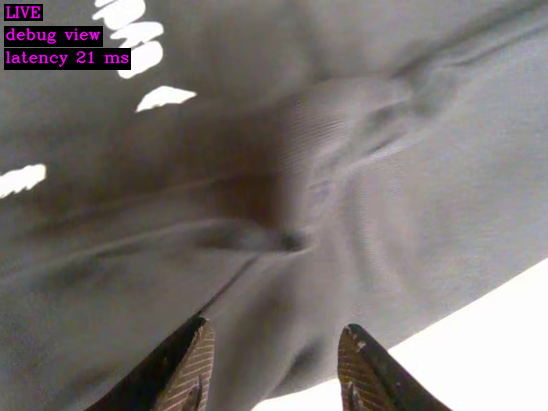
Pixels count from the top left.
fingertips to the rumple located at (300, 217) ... 2.8in
